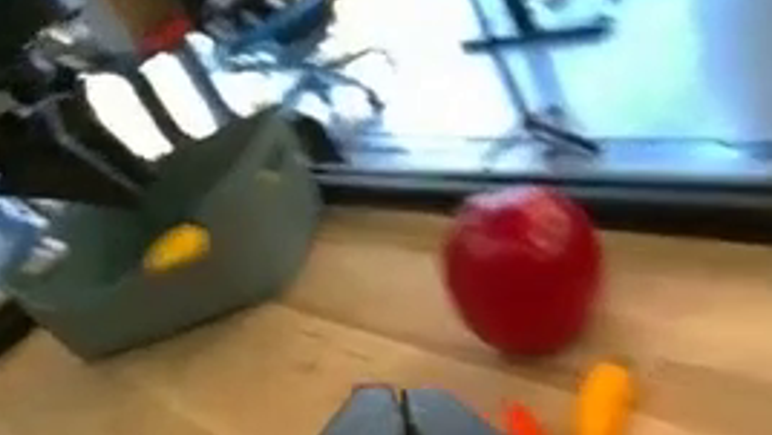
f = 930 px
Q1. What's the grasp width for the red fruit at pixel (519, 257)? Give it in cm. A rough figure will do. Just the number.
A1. 6

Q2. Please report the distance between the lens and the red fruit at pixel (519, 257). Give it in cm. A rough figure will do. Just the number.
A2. 36

